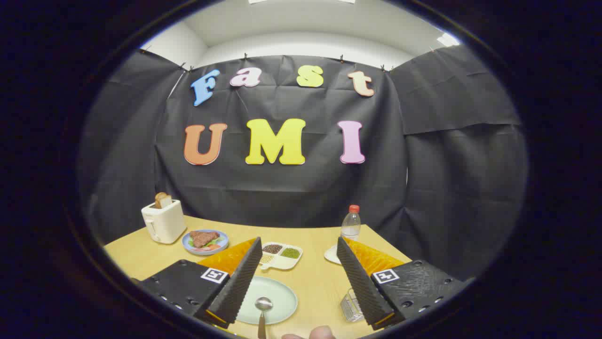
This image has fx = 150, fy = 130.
- Need depth of the point at (x=401, y=186) from the camera.
1. 51.4 cm 2. 91.8 cm
- 2.
- how far is it the point at (x=425, y=110) to the point at (x=369, y=132)
1. 113.1 cm 2. 49.6 cm 3. 74.9 cm 4. 32.8 cm
- 2.
- What distance separates the point at (x=369, y=132) from the camera?
1. 195.3 cm 2. 44.7 cm 3. 408.2 cm 4. 93.5 cm
- 4.
- Depth of the point at (x=177, y=190) from the viewer?
1. 35.2 cm 2. 75.5 cm
- 2.
- The point at (x=312, y=86) is how far from the camera?
1. 42.5 cm 2. 90.1 cm 3. 190.8 cm
- 2.
- How far off is the point at (x=250, y=206) from whoever took this picture?
1. 84.9 cm 2. 55.8 cm 3. 129.2 cm
- 1.
- Between the point at (x=206, y=189) and the point at (x=250, y=206), what's the distance?
1. 57.0 cm 2. 32.0 cm 3. 17.9 cm
- 2.
- Please tell me the depth of the point at (x=425, y=110) as seen from the camera.
1. 71.2 cm 2. 43.0 cm
- 1.
